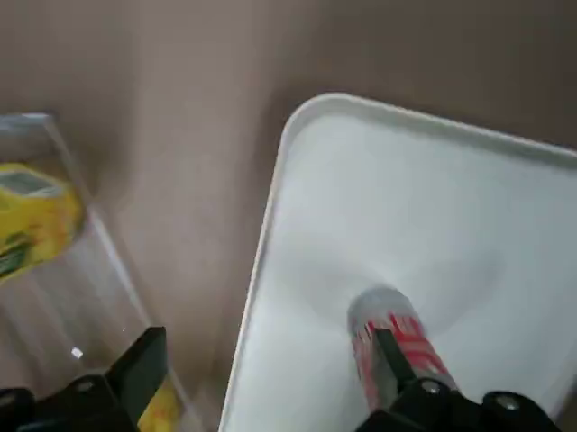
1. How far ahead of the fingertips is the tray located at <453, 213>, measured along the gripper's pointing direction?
About 9.0cm
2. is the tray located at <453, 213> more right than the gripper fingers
Yes
